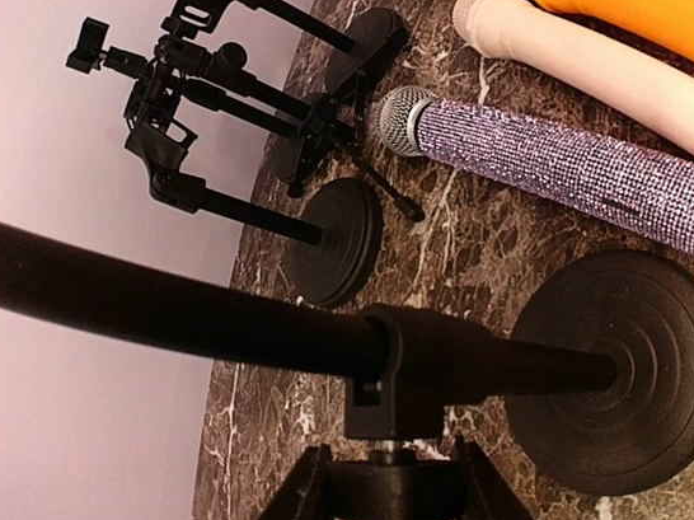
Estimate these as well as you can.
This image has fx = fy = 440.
1. Moving sideways, through which edge could the microphone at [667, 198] leave the frame after the shorter trip: left or right?
Right.
2. If the microphone gets towed away from the middle of the image, which side goes first, right or left?
Right.
